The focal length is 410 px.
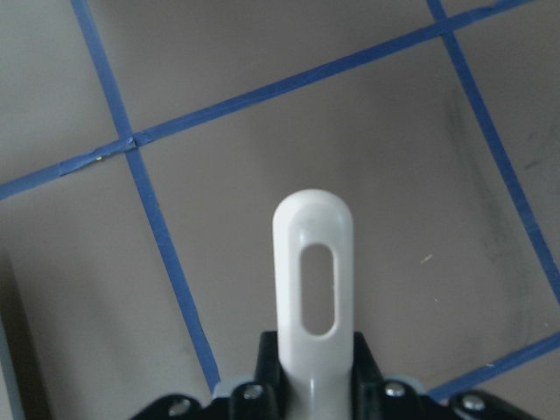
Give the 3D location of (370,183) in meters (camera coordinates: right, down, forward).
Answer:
(0.063, -0.020, 0.285)

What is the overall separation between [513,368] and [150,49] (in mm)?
337

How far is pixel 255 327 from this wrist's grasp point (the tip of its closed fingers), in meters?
0.118

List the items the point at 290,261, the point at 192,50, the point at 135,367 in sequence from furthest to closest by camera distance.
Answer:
the point at 192,50, the point at 135,367, the point at 290,261

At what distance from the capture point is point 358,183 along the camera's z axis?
0.933ft

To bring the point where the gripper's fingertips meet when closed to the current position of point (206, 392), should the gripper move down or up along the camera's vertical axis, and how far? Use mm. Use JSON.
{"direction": "down", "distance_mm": 62}

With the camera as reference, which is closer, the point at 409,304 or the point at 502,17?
the point at 409,304

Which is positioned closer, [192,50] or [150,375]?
[150,375]

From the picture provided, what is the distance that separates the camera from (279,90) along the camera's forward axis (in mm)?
288

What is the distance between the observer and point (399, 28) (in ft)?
0.971

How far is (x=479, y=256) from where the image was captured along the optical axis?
0.929 feet

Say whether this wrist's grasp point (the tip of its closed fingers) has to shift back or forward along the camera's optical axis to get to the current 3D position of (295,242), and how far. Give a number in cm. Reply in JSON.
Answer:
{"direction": "back", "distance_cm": 2.8}

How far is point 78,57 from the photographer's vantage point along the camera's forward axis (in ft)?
0.938

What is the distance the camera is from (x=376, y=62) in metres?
0.293

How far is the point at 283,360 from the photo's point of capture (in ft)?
0.435

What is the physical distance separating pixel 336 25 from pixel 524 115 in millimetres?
151

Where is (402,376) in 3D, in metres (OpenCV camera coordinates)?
(0.082, 0.112, 0.274)

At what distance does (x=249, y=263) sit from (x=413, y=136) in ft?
0.479

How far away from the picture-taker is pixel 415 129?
0.950 ft

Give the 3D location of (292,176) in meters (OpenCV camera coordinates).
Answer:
(0.008, -0.024, 0.283)

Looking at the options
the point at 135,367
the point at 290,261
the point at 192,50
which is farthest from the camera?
the point at 192,50

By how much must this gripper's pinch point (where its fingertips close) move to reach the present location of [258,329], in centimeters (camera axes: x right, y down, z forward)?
(-2.7, 2.2, 11.3)

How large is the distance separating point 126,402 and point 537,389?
27.7 centimetres

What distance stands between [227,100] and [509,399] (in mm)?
283

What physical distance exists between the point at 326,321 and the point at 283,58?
187 mm

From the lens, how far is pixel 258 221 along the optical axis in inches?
10.99

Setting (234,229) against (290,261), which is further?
(234,229)
